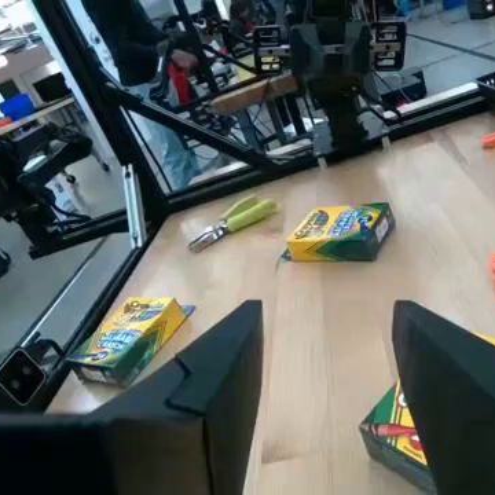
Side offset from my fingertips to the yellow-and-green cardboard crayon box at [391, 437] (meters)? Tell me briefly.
Estimate: 0.04 metres right.
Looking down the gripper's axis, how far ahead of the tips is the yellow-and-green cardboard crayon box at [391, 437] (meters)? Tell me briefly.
Approximately 0.09 metres.
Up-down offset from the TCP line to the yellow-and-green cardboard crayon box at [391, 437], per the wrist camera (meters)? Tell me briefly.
Around 0.13 metres down, I think.
